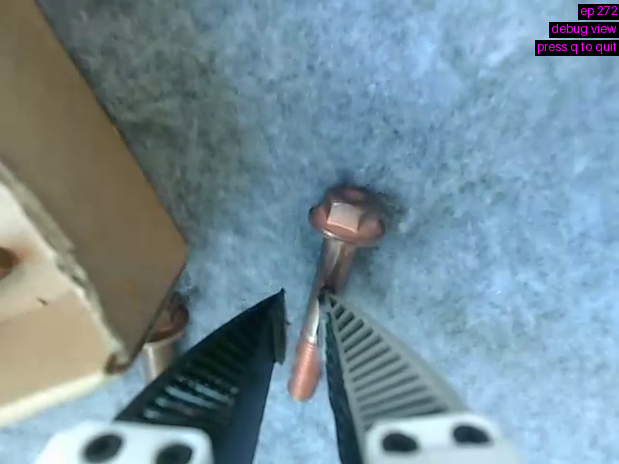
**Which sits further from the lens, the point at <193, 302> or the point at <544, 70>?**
The point at <193, 302>

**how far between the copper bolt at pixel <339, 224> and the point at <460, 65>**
Roughly 4.9 cm

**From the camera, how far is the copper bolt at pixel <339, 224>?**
Roughly 11.7 cm

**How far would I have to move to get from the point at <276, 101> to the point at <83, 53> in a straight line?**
Roughly 4.8 cm

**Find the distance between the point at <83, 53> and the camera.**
Roughly 10.8 cm

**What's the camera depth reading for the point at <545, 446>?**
Roughly 16.3 cm

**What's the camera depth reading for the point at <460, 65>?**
Roughly 10.7 cm

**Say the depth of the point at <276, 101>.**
Roughly 11.2 cm

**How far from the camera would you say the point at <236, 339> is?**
Roughly 10.6 cm

